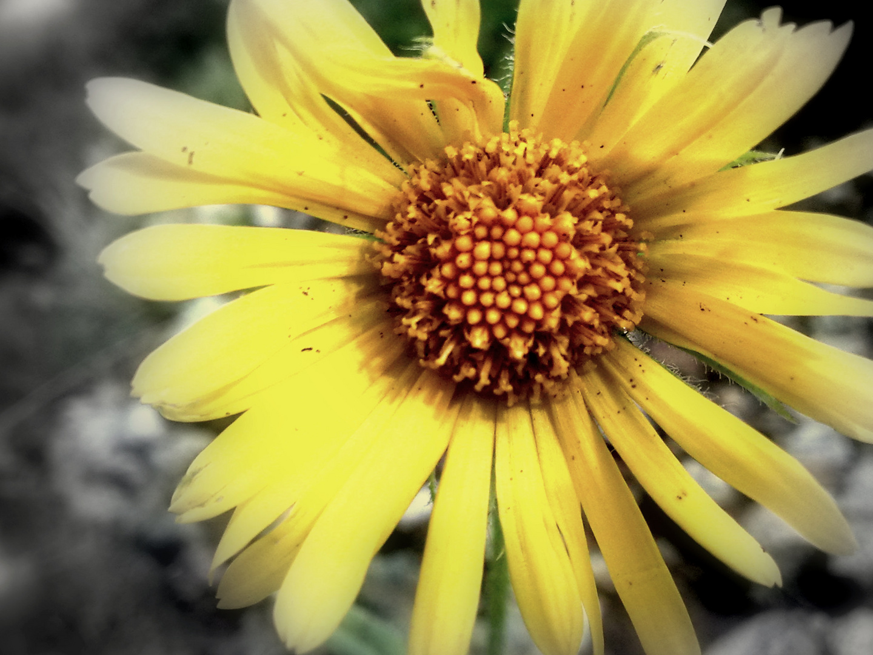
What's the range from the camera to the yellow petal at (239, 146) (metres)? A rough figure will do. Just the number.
0.06
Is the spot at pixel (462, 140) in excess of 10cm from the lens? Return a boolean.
False
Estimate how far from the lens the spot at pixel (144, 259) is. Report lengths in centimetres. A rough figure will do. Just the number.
6
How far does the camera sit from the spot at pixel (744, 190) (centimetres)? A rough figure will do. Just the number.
6
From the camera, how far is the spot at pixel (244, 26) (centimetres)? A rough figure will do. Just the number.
6
